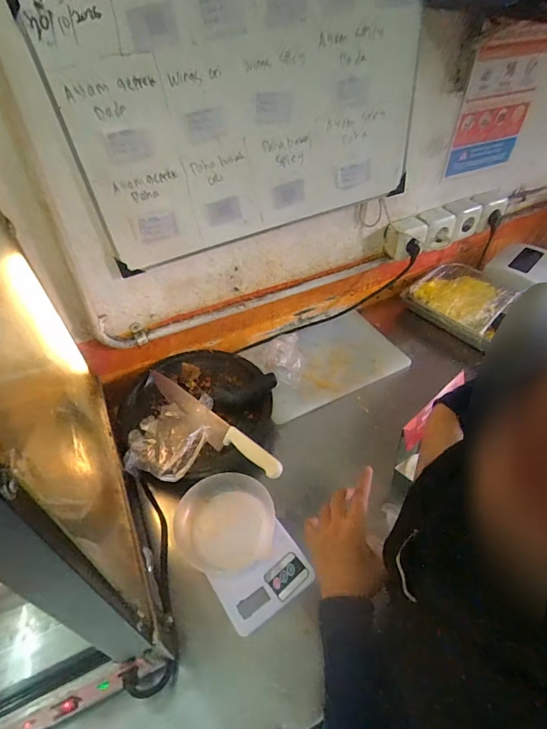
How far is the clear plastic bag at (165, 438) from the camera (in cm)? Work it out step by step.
Endpoints: (183, 413), (133, 477)
Real size ≈ 14.5 cm
Size in the image = √((183 - 133)² + (477 - 413)²) = 81 px
Focal length ≈ 410 px
Depth = focal length × real size / size in the image = 410 × 14.5 / 81 = 73.4 cm
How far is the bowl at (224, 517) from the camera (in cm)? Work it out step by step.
Endpoints: (173, 522), (275, 522)
Real size ≈ 16.3 cm
Size in the image = 275 - 173 = 102 px
Depth = focal length × real size / size in the image = 410 × 16.3 / 102 = 65.5 cm
